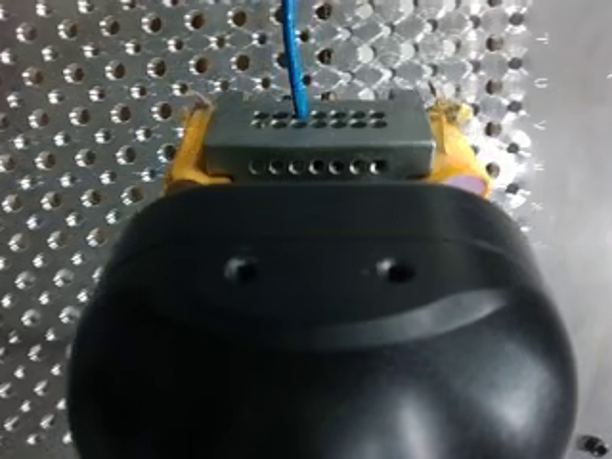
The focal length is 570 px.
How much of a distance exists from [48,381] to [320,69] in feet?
0.715

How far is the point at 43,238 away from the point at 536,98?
10.08 inches

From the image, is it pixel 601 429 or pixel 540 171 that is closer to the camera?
pixel 540 171

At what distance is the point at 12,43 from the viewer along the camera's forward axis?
273mm

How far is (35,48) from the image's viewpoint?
27.4 centimetres

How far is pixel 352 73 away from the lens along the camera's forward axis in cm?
27.9

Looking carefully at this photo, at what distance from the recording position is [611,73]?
28.1cm

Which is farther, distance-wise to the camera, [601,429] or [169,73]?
[601,429]

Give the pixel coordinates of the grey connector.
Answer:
[320, 144]

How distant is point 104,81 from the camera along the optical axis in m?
0.277

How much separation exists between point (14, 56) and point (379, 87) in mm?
176

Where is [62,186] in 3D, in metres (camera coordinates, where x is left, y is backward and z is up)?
(0.122, -0.287, 0.022)

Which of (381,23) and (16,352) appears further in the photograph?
(16,352)

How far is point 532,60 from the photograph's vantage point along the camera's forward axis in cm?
27.9

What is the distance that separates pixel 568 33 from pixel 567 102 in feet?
0.105

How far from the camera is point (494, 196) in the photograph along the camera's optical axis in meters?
0.292

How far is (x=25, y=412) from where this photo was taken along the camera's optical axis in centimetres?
31.1

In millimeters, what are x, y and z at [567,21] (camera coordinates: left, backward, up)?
(-124, -276, 98)
